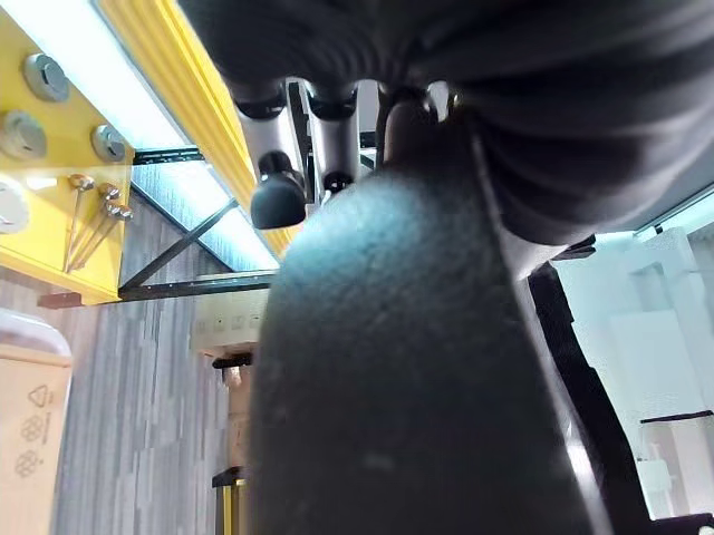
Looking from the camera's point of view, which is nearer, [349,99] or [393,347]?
[393,347]

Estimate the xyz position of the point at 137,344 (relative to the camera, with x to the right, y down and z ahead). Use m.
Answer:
(-0.773, 0.198, 1.206)

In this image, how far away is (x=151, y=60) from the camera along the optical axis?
29.0 cm

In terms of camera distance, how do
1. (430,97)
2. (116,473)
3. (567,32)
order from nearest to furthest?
(567,32) < (430,97) < (116,473)

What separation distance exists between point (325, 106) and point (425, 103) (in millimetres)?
37

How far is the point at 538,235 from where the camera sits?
0.081 metres

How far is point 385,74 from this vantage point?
66mm

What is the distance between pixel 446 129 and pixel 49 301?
111.2cm

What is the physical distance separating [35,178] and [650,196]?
911mm

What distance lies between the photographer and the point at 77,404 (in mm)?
942

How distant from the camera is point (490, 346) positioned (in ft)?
0.202

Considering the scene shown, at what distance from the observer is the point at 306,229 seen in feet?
0.270

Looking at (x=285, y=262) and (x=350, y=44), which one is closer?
(x=350, y=44)

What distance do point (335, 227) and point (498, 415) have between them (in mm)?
50

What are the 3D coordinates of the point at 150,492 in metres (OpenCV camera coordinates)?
(-0.726, 0.700, 1.196)

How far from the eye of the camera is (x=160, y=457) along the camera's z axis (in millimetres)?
1271

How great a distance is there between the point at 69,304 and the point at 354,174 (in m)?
1.065

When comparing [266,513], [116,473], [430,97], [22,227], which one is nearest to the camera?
[266,513]

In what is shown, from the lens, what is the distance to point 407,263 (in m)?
0.070

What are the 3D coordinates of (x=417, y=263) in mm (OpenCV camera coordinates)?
(11, -5, 70)

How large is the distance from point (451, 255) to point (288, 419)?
45 mm

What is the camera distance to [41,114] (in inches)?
26.86

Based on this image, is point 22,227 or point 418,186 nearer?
point 418,186
